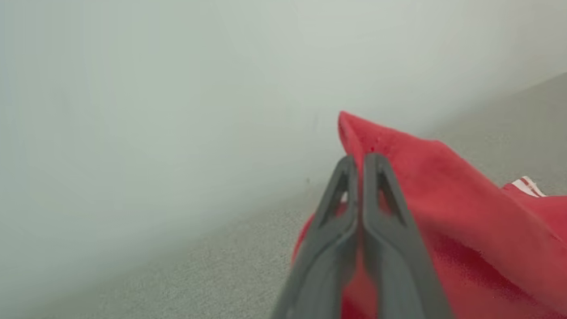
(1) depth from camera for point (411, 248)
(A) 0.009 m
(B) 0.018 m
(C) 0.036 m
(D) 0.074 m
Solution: (D) 0.074 m
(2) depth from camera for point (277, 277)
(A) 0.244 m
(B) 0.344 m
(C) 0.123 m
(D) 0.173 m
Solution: (B) 0.344 m
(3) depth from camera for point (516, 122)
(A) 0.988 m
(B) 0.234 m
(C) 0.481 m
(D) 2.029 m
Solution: (C) 0.481 m
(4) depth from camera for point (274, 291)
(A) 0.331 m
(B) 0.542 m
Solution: (A) 0.331 m
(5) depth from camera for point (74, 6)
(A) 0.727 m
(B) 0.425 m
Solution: (B) 0.425 m
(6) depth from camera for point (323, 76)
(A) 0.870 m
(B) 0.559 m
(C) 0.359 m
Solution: (B) 0.559 m
